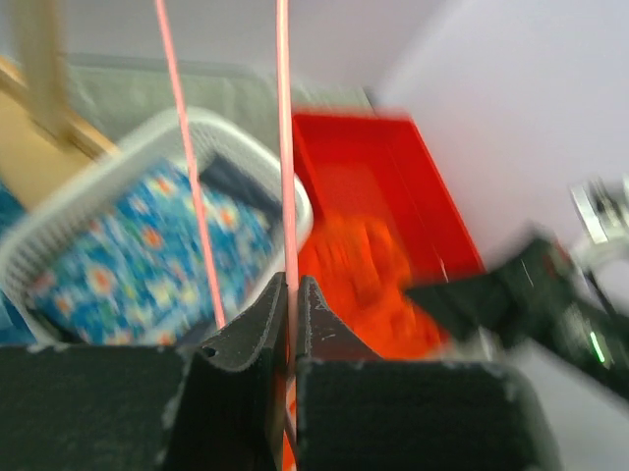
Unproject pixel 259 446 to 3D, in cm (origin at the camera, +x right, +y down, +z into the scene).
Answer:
(-0.9, 3.7, 6.8)

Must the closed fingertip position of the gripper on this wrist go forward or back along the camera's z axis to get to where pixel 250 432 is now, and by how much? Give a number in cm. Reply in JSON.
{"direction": "back", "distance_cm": 9.0}

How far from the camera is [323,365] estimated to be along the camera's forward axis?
0.110ft

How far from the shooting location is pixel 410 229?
0.750 metres

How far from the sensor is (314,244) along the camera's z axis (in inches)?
20.94

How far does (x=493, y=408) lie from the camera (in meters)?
0.031

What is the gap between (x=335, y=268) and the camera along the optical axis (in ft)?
1.712

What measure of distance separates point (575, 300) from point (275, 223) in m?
0.389

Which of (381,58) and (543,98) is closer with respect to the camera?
(543,98)

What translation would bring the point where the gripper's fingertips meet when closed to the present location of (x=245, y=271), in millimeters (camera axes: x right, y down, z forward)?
(-83, 26, 355)

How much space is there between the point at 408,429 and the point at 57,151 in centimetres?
60.1

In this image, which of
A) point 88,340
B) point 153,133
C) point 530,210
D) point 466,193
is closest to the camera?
point 88,340

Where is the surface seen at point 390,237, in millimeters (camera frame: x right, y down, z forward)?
(113, 0, 564)

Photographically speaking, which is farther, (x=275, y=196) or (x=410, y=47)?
(x=410, y=47)

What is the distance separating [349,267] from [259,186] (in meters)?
0.181

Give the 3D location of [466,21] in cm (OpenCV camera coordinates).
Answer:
(28.1, -39.9, 69.9)

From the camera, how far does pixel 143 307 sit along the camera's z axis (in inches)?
17.13

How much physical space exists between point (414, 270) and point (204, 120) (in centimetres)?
44.1

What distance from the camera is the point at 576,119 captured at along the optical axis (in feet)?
1.907

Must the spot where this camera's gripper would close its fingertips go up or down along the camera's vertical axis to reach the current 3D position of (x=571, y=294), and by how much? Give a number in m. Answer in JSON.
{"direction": "down", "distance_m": 0.023}

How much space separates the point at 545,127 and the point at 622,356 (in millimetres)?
480

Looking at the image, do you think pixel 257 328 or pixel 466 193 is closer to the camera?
pixel 257 328

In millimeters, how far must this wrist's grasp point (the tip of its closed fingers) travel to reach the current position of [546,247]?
209

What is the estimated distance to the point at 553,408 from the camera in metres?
0.676

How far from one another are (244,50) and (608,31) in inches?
22.15

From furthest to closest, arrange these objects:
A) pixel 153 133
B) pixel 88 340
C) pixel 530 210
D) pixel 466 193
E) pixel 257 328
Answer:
pixel 466 193 → pixel 530 210 → pixel 153 133 → pixel 88 340 → pixel 257 328

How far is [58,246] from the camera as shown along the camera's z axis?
423 millimetres
